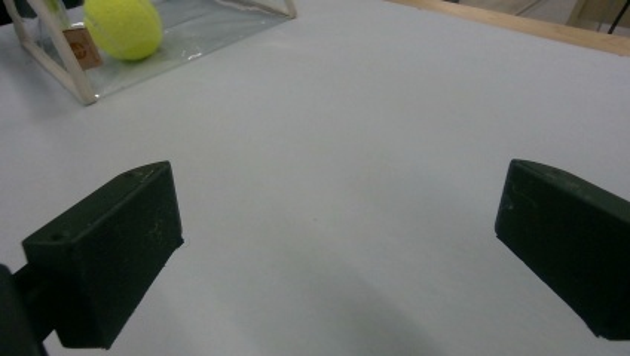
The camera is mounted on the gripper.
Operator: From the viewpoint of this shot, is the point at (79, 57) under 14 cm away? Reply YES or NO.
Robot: NO
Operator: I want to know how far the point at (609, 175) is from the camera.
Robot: 18 cm
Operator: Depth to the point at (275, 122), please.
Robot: 24 cm
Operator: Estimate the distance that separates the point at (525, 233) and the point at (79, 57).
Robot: 32 cm
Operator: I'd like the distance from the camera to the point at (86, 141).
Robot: 24 cm
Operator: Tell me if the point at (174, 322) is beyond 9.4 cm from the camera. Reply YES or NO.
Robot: YES
